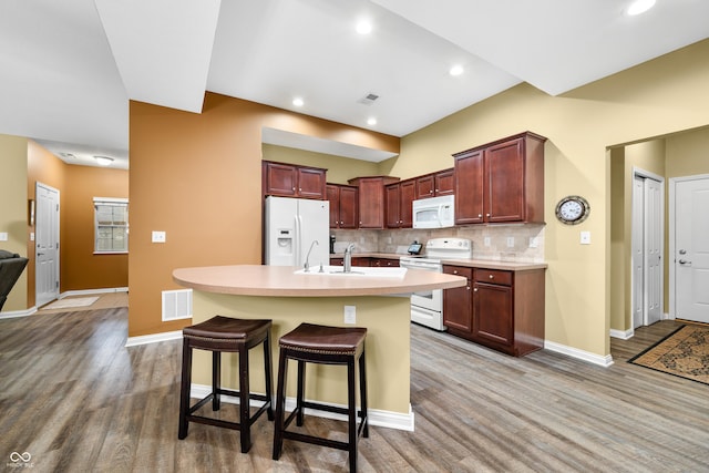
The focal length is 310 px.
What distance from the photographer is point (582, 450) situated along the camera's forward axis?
1.74 metres

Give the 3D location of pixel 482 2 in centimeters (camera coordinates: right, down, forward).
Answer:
(84, -154, 202)

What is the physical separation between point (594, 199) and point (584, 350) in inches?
59.5

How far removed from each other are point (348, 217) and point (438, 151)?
184cm

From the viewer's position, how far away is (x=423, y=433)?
6.16 feet

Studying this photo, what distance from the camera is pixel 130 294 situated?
337 cm

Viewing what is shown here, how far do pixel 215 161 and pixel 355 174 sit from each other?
2705 millimetres

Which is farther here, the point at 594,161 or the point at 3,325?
the point at 3,325

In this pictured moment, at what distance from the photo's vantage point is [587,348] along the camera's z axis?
3057 mm

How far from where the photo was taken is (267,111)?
4.13m

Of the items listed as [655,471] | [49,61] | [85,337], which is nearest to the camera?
[655,471]

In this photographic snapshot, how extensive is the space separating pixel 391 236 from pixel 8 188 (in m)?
6.05

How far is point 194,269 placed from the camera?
2531 mm

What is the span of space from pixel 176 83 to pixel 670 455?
179 inches

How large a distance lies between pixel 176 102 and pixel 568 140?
4261 mm

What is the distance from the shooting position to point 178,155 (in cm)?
359

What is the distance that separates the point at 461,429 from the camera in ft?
6.32

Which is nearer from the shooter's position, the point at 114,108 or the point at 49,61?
the point at 49,61

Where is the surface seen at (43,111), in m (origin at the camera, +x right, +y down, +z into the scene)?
(-4.00, -1.61, 3.94)

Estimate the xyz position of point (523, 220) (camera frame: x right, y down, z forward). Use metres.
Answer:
(1.80, -0.16, 3.26)

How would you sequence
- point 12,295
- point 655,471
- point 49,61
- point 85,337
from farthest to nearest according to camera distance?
point 12,295 > point 85,337 > point 49,61 > point 655,471

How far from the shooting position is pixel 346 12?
2.44 metres
